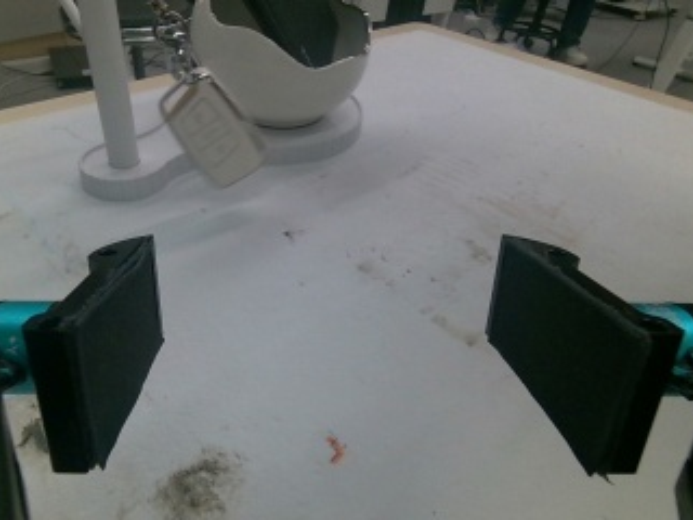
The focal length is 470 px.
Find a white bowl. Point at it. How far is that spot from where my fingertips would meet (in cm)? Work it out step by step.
Where the fingertips would meet: pixel (324, 291), depth ≈ 11.4 cm
White bowl: pixel (284, 92), depth ≈ 32.8 cm
Ahead = object depth − fingertip depth = 32.8 − 11.4 = 21.4 cm
Right of the fingertips ≈ -0.9 cm
Down from the fingertips ≈ -12.5 cm
Distance = √(ahead² + right² + down²) = √(21.4² + (-0.9)² + (-12.5)²) = 24.8 cm
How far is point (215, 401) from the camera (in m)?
0.199
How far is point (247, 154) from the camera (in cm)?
29.4
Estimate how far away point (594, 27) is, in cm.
294.1
